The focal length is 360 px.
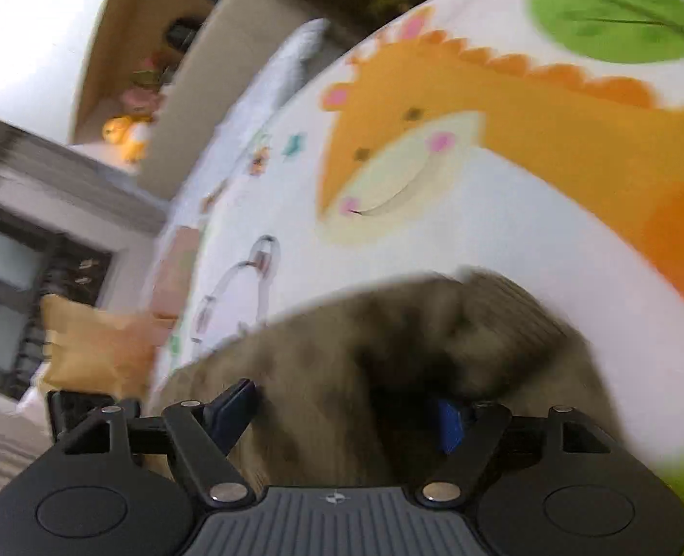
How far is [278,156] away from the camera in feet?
1.59

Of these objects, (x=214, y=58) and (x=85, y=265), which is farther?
(x=85, y=265)

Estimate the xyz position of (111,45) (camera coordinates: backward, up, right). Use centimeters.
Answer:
(-142.0, 135.2, -128.4)

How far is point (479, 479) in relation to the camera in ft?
0.19

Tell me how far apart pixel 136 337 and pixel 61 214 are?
8.357ft

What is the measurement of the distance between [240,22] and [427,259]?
1.42m

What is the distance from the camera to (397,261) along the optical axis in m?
0.23

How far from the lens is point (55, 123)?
159.5 cm

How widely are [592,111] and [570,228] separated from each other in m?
0.07

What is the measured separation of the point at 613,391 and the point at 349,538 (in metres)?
0.10

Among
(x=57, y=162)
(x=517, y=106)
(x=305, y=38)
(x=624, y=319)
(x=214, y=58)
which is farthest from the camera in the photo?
(x=57, y=162)

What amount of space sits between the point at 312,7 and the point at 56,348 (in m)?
1.42

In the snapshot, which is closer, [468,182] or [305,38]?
[468,182]

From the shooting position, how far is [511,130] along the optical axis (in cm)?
18.1

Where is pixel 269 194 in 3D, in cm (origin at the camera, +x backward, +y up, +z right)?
(-45.9, 11.0, -9.4)

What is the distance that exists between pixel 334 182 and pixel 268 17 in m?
1.23

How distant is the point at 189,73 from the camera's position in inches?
51.65

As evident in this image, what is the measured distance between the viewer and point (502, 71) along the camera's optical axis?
0.20m

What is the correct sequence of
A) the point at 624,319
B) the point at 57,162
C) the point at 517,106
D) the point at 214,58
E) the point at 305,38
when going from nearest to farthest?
the point at 624,319, the point at 517,106, the point at 305,38, the point at 214,58, the point at 57,162

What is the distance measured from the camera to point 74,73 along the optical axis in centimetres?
132.7

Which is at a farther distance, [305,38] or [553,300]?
[305,38]

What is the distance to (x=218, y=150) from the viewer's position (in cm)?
126.7

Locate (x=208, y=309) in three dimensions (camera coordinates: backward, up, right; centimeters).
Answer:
(-50.0, -4.4, -19.4)
